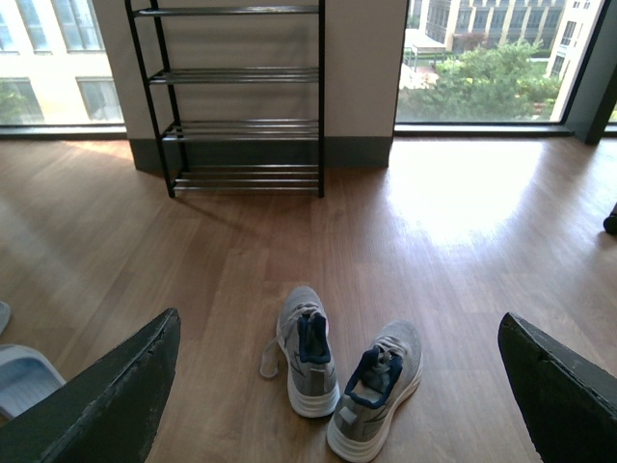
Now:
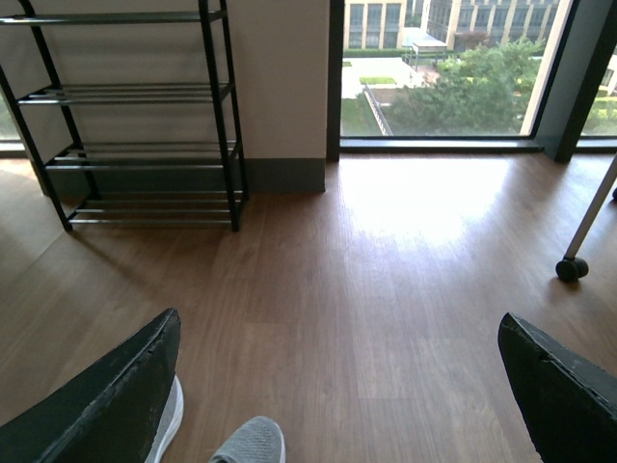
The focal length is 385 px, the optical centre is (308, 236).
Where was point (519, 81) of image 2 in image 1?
[518, 82]
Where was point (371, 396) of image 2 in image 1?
hidden
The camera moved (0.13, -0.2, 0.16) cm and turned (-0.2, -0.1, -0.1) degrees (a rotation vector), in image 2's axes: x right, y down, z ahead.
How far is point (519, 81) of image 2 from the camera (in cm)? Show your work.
Match in image 1: (518, 82)
Lens distortion: small
With the camera's turn undone = (518, 82) rotated by (0.2, 0.1, 0.1) degrees = (519, 81)
Parallax in x = 519 − 519 = 0 px, too small to triangulate
Depth by eye ≈ 144.5 cm
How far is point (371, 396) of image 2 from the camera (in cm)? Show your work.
Match in image 1: hidden, so can't triangulate
Depth by eye ≈ 64.7 cm
